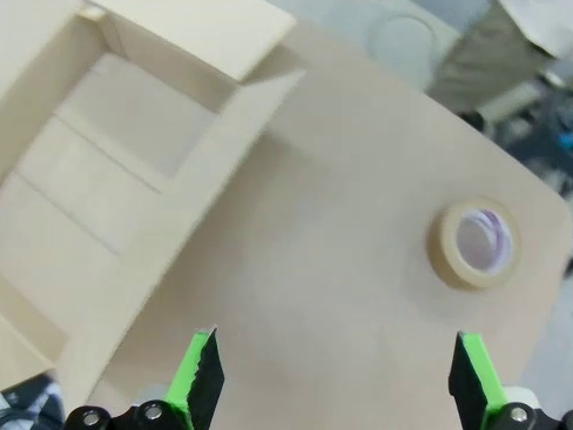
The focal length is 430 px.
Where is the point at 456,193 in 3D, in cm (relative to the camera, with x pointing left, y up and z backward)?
(-21.7, 2.9, -52.1)

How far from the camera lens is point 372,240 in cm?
50.9

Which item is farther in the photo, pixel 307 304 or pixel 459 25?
pixel 459 25

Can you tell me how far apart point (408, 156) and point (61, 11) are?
0.484 m

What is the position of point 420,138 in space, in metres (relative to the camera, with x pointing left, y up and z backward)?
(-0.176, 0.102, -0.540)

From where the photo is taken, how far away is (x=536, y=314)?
477mm

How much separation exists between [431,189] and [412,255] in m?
0.089

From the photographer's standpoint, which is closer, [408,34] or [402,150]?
[402,150]

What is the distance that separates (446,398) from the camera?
1.499 ft

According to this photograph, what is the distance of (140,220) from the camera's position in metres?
0.523

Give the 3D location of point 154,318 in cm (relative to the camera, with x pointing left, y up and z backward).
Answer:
(16.1, -12.5, -49.4)

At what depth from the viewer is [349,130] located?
545 mm

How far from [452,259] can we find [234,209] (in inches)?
10.54

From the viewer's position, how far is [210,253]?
51.1 cm

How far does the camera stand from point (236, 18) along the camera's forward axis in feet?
1.528

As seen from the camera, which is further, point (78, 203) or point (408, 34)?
point (408, 34)

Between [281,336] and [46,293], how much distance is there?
0.316 meters

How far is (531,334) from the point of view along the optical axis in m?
0.471

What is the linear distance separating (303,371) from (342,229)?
0.175 meters

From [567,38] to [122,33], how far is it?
0.797 m

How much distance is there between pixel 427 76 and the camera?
1.512m
